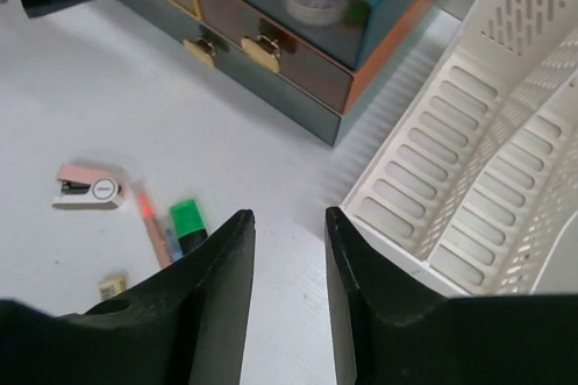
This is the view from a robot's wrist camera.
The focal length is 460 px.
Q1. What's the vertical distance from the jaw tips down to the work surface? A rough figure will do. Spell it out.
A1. Three hundred four millimetres.

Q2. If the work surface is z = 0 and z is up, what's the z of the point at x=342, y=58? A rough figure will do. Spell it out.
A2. One hundred sixty-five millimetres.

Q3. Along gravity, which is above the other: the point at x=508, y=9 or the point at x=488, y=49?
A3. The point at x=508, y=9.

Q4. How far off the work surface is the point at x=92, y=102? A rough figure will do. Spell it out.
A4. Zero millimetres.

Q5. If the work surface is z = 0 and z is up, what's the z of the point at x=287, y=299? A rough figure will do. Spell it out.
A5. Zero millimetres.

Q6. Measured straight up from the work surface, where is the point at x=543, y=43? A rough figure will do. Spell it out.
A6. Eighty-five millimetres.

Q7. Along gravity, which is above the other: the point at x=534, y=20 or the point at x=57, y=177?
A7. The point at x=534, y=20.

